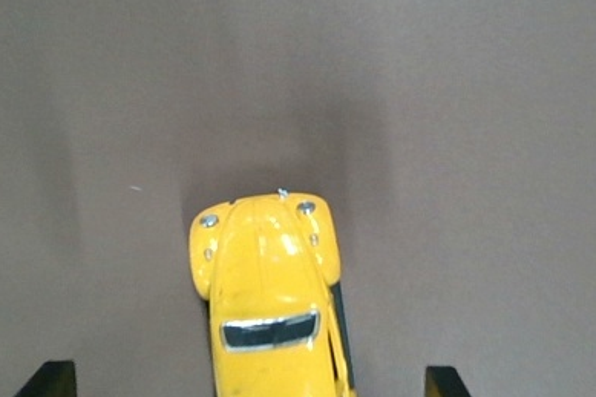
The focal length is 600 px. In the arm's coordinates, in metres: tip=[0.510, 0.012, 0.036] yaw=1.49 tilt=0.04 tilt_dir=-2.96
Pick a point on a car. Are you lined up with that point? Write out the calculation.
Car: pixel (273, 370)
Where the gripper would land: (256, 371)
Gap right in the image ≈ 0.005 m
Gap up in the image ≈ 0.000 m
Image right, in the arm's axes = (cos(yaw), sin(yaw)) = (cos(1.49), sin(1.49)) = (0.081, 0.997)
Image up, in the arm's axes = (-sin(yaw), cos(yaw)) = (-0.997, 0.081)
Move = gap right × image right + gap up × image up = 0.005 × (0.081, 0.997) + 0.000 × (-0.997, 0.081) = (0.000, 0.005) m
New position = tip + move = (0.510, 0.012) + (0.000, 0.005) = (0.510, 0.017) m
Distance to move = √(0.000² + 0.005²) = 0.005 m
Lined up (within 0.02 m)? 0.005 < 0.02, so yes
